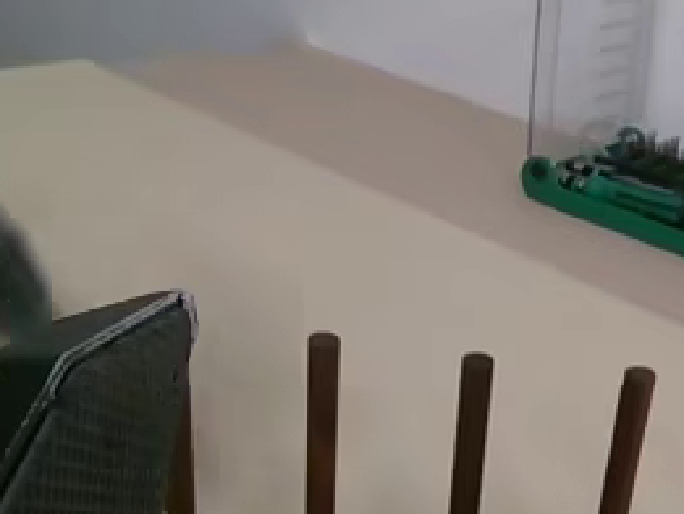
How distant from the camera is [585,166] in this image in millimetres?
609

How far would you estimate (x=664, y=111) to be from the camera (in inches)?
26.11

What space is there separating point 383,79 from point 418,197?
25.3 centimetres

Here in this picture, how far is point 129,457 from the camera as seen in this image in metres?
0.087

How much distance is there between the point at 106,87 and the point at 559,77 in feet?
1.121

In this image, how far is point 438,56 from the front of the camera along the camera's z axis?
80.3 centimetres

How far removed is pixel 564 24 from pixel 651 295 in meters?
0.188

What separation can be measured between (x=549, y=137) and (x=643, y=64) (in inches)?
3.89

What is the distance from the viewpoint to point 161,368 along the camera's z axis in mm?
97

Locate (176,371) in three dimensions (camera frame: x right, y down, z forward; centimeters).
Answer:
(-1.5, 1.1, 10.1)

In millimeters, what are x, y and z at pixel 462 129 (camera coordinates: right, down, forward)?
(86, -89, 726)

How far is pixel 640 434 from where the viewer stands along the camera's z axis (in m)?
0.232

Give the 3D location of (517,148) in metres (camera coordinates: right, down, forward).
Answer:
(0.120, -0.073, 0.695)

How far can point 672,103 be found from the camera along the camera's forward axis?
657 millimetres

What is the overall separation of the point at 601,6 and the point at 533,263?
0.194m

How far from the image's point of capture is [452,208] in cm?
59.0

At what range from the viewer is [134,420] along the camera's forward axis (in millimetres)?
88
